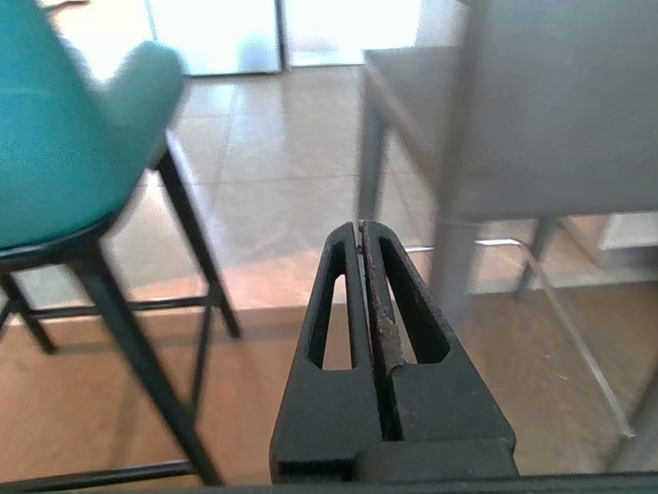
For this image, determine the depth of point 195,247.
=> 77.1 centimeters.
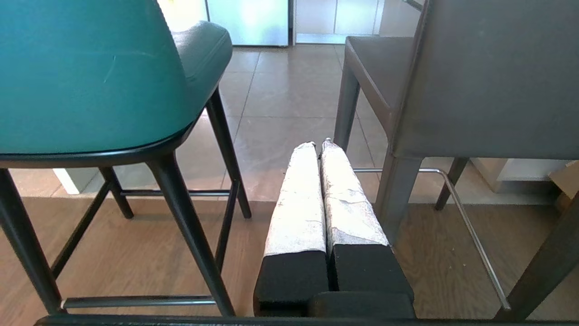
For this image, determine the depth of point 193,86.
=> 39.8 centimeters.
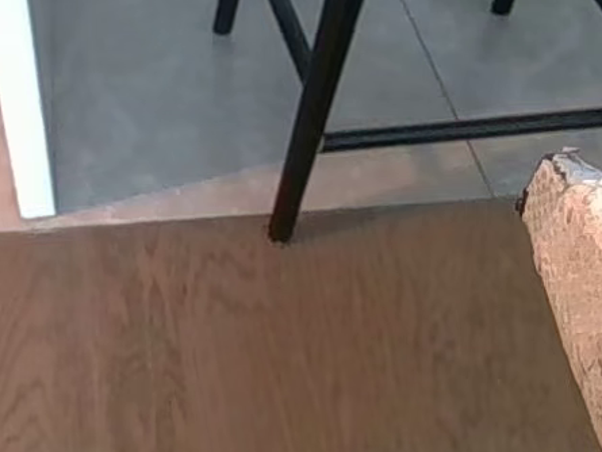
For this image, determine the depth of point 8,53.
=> 79.8 centimeters.
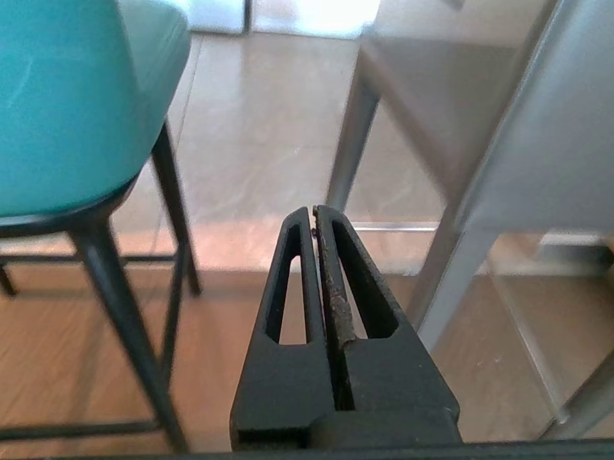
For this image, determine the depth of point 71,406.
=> 70.2 centimeters.
